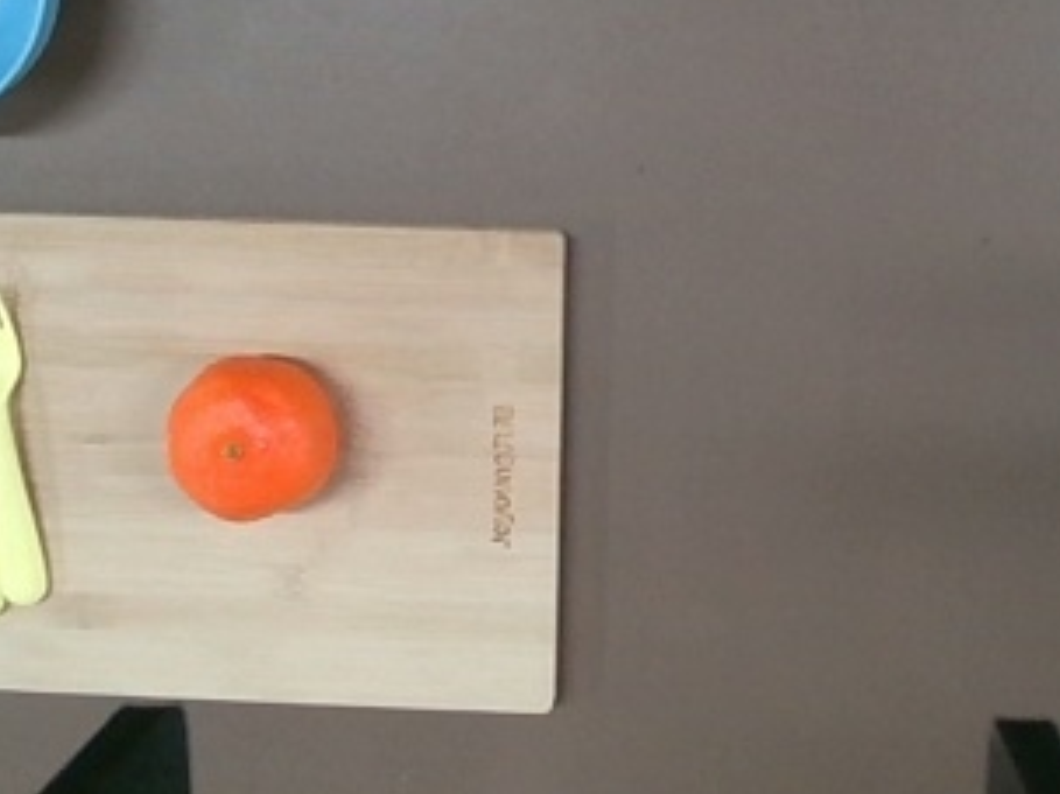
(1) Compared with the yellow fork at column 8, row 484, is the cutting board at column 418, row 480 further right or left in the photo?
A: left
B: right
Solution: B: right
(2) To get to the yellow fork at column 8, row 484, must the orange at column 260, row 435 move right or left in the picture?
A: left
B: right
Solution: A: left
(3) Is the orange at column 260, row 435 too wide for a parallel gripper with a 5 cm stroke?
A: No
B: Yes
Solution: B: Yes
